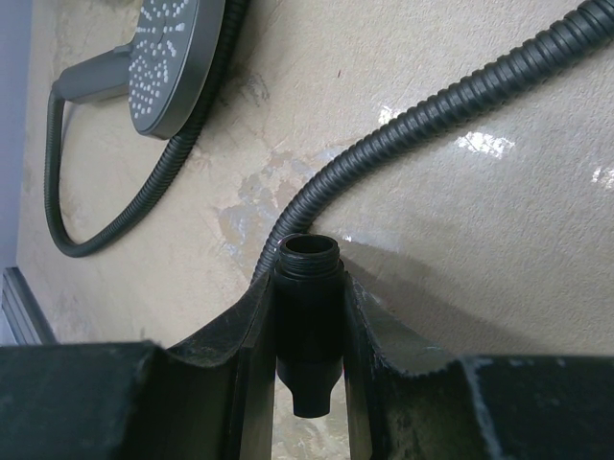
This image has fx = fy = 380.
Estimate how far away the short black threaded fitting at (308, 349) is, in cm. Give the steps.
True span ≈ 6.5 cm
Edges: (308, 234), (308, 418)
Span in pixels = 418 − 234 = 184 px
Distance = focal length × true span / span in pixels = 380 × 6.5 / 184 = 13.4 cm
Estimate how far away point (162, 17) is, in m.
0.209
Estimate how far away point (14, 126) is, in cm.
53.7
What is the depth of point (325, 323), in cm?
12.5
